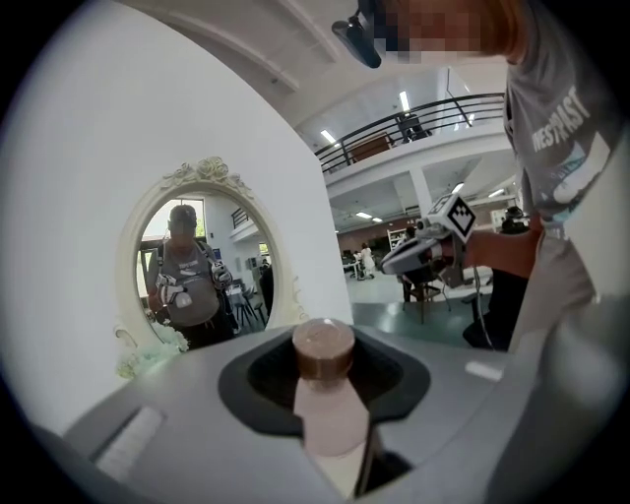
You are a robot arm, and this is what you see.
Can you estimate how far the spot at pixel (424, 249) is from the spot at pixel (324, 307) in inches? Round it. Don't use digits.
thirty inches
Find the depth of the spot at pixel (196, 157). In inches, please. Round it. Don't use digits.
fourteen inches
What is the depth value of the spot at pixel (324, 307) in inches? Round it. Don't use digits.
thirty-five inches
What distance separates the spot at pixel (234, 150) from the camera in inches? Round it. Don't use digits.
nineteen inches
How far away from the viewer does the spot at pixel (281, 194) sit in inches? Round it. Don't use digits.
twenty-seven inches
